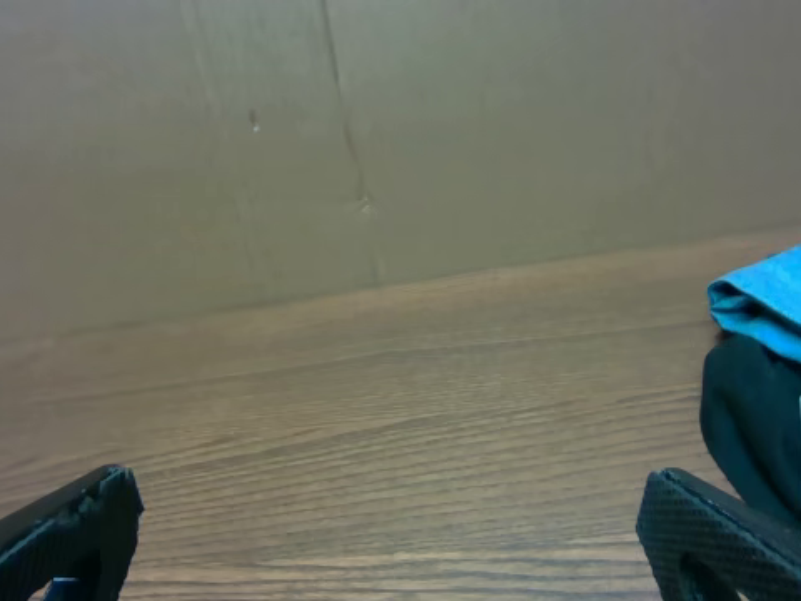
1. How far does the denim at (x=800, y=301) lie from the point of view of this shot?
37.0 centimetres
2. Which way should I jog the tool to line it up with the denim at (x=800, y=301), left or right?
right
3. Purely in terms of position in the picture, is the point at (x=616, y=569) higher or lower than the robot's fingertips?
lower
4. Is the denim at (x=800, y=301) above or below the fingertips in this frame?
above
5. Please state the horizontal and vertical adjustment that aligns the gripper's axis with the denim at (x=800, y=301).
right: 28.2 centimetres / down: 8.5 centimetres
